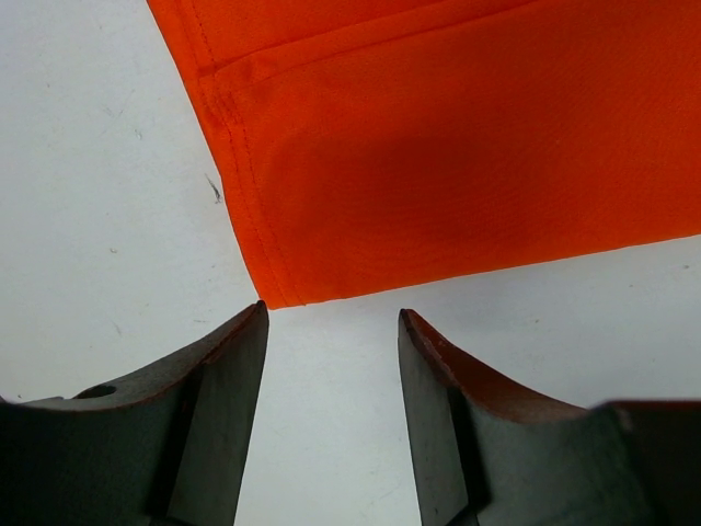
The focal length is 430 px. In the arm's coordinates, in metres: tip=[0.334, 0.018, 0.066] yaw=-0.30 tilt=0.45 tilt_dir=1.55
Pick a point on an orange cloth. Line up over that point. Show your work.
Orange cloth: pixel (400, 143)
Where the gripper would land: (350, 260)
Error right in the image ≈ 0.019 m
Error up in the image ≈ 0.051 m
Image right, in the arm's axes = (cos(yaw), sin(yaw)) = (cos(-0.30), sin(-0.30)) = (0.955, -0.296)
Image up, in the arm's axes = (-sin(yaw), cos(yaw)) = (0.296, 0.955)
Move = error right × image right + error up × image up = 0.019 × (0.955, -0.296) + 0.051 × (0.296, 0.955) = (0.033, 0.043) m
Target = tip + move = (0.334, 0.018) + (0.033, 0.043) = (0.367, 0.061) m
Length of the move = √(0.033² + 0.043²) = 0.054 m
Already lined up (within 0.02 m)? 0.054 ≥ 0.02, so no
